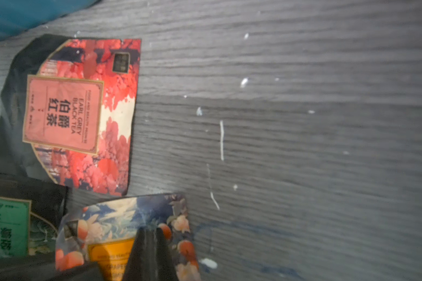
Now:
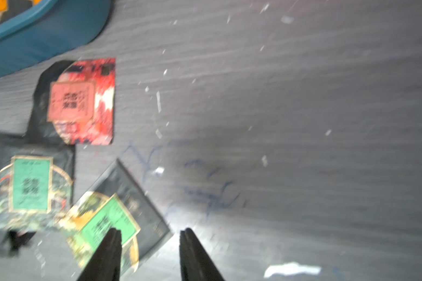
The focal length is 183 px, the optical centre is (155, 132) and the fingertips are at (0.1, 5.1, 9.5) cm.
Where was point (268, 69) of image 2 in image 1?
out of view
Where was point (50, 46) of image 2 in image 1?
[19, 10]
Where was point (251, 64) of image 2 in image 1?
out of view
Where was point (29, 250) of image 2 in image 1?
out of view
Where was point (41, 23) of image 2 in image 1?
out of view
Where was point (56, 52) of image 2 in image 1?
[34, 20]
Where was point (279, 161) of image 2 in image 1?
out of view
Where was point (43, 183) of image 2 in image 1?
[18, 235]
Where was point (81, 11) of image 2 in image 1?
out of view
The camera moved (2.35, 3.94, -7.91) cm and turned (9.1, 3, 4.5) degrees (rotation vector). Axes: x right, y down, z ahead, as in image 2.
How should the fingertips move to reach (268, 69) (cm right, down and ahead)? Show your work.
Same point in image 1: out of view, so can't triangulate
Estimated depth ≈ 13.6 cm
Right of the camera ≈ 8.5 cm
Down from the camera ≈ -4.4 cm
From the fingertips = (right, down, depth) - fingertips = (8.5, -4.4, 13.6) - (0.1, 5.1, 9.5) = (8.4, -9.5, 4.1) cm
Is that point where the fingertips would close? no
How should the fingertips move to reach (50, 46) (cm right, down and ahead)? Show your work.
Same point in image 1: (19, 10)
Lens distortion: small
With the camera's turn undone = (19, 10) rotated by (-9.1, -3, -4.5) degrees = (8, 55)
Disparity in x = 8 - 50 = -42 px
Pixels from centre = 8 - 155 = -147 px
Depth = (focal length * move right - pixels from centre * move ahead) / disparity = (183 * 2.35 - (-147) * (-7.91)) / (-42) = (430.05 - 1162.77) / (-42) = -732.72 / (-42) = 17.4 cm
Right of the camera ≈ -10.0 cm
Down from the camera ≈ -7.7 cm
From the fingertips = (right, down, depth) - fingertips = (-10.0, -7.7, 17.4) - (0.1, 5.1, 9.5) = (-10.1, -12.8, 7.9) cm
Is that point where the fingertips would close? no
